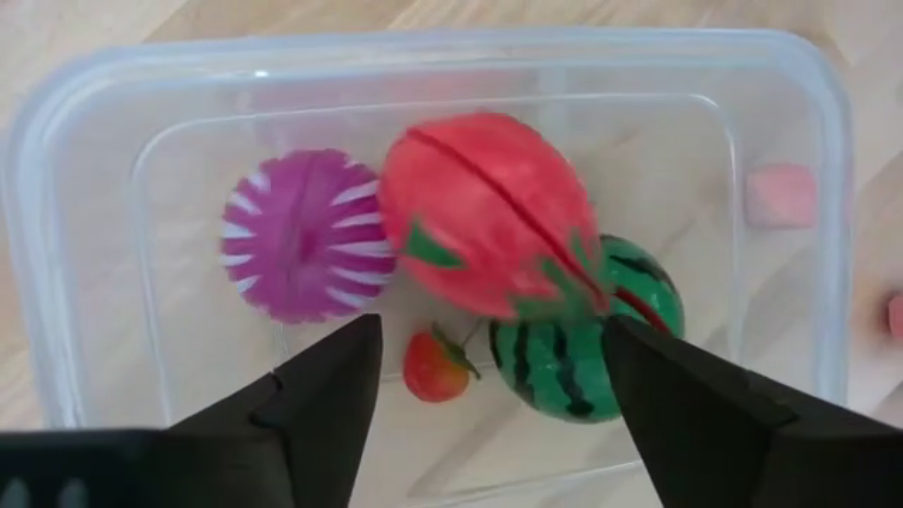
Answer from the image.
- In this picture, how far from the camera is the purple striped ball near 308,256?
- 13.6 cm.
- How far is the red strawberry near 440,367 from where the picture was taken?
- 16.9 cm.
- Give me the range from the camera to the tupperware near 669,107.
- 18.9 cm.
- Give me the width of the red strawberry near 440,367, please.
- 2.6 cm.
